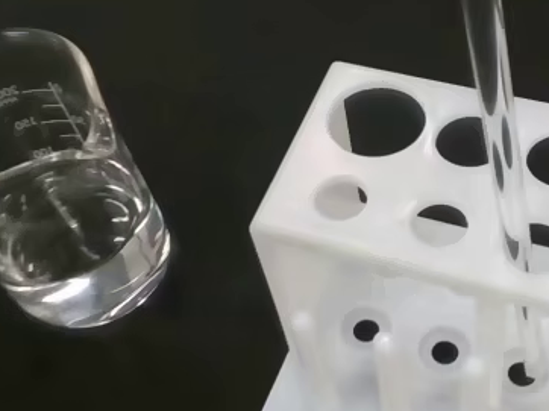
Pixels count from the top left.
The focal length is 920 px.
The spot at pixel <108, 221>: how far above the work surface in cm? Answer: around 5cm
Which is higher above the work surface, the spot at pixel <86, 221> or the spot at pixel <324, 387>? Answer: the spot at pixel <86, 221>
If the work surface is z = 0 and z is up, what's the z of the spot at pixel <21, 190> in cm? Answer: around 9cm
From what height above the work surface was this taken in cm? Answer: around 31cm
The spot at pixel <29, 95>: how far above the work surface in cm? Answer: around 7cm
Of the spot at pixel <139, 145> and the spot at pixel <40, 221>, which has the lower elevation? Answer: the spot at pixel <139, 145>
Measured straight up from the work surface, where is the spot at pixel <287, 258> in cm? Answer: around 7cm
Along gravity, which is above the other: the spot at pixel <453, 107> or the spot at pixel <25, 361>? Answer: the spot at pixel <453, 107>
